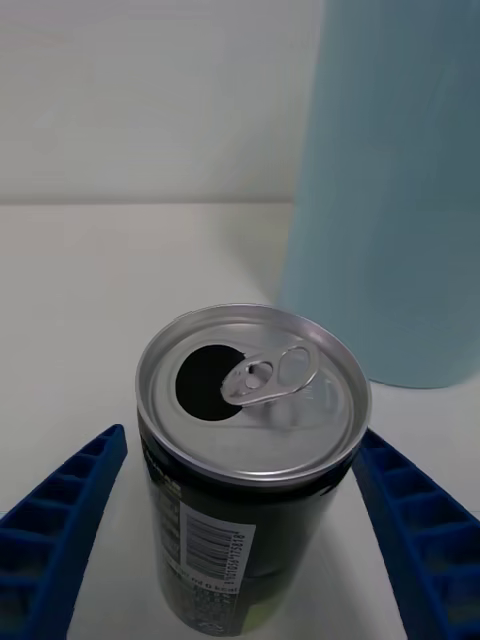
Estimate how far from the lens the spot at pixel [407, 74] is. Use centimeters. 15.1 centimeters
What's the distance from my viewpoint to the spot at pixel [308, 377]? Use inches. 3.6 inches
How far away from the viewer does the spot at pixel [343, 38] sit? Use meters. 0.168 meters
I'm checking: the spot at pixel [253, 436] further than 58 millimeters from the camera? yes
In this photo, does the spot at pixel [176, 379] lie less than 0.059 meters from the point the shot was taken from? no
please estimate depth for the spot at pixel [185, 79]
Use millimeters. 358 millimeters
